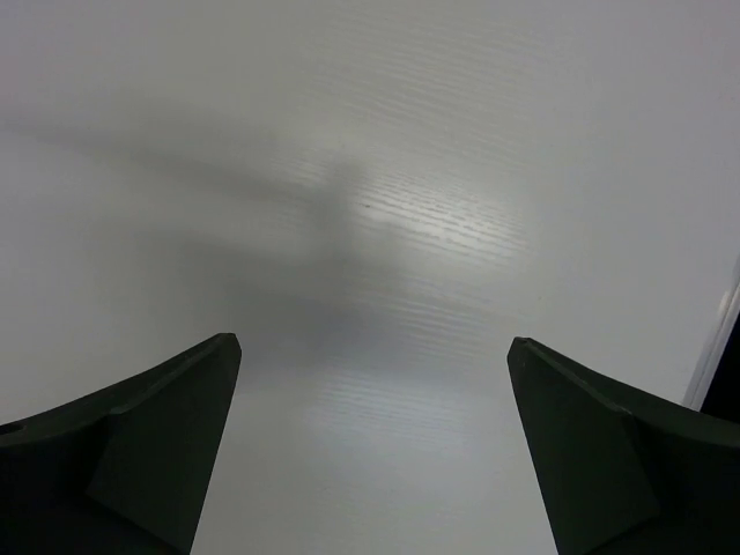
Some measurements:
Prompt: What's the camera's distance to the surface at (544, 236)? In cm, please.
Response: 26.2 centimeters

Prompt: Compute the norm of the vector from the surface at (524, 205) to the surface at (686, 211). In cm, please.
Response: 10.0 centimeters

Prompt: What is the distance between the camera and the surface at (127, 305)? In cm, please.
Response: 24.7 centimeters

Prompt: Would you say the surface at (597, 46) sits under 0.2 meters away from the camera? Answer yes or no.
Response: no

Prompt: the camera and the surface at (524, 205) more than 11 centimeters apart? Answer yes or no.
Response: yes

